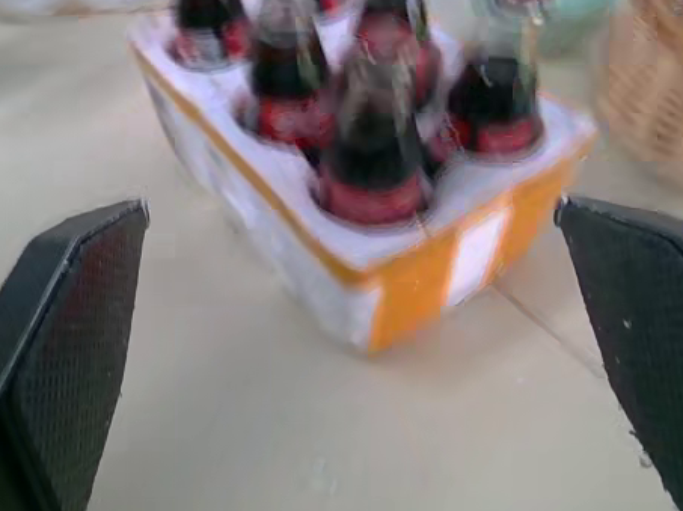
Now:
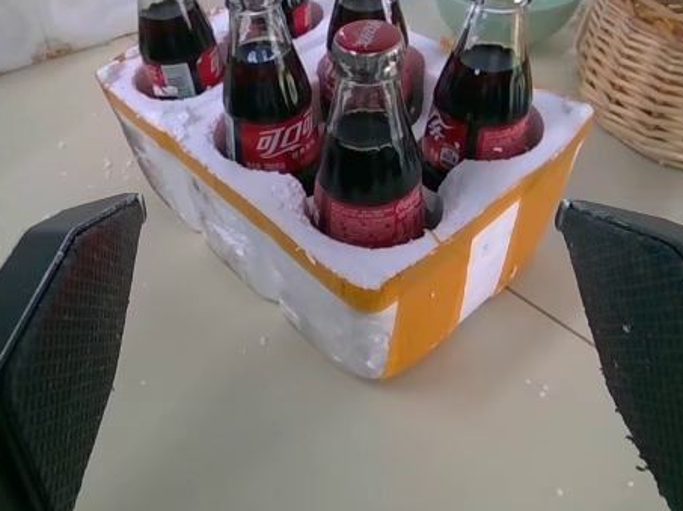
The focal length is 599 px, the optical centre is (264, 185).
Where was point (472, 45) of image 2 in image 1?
[483, 53]
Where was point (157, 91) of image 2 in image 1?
[186, 60]
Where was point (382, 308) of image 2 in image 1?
[369, 288]
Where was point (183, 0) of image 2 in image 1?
out of view
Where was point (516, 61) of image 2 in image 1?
[523, 72]
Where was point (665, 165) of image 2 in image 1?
[667, 185]
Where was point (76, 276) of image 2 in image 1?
on the gripper
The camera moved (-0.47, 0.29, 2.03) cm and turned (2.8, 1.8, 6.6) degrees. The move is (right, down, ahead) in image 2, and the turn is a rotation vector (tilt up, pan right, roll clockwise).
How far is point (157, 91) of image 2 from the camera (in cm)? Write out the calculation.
Match in image 1: (186, 60)
Lens distortion: small
With the camera's turn undone = (186, 60) rotated by (-2.8, -1.8, -6.6) degrees = (155, 100)
Parallax in y = 100 − 91 = 9 px, too small to triangulate
Depth by eye ≈ 36.2 cm
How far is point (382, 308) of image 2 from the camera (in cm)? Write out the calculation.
Match in image 1: (369, 288)
Lens distortion: small
With the camera's turn undone = (369, 288) rotated by (-2.8, -1.8, -6.6) degrees = (363, 306)
Parallax in x = 363 − 382 = -19 px
Pixels from centre = 363 − 264 = 99 px
Depth = (focal length × move right − pixels from centre × move ahead) ÷ parallax = (599 × (-0.47) − 99 × 2.03) ÷ (-19) = (-281.53 − 200.97) ÷ (-19) = -482.5 ÷ (-19) = 25.4 cm
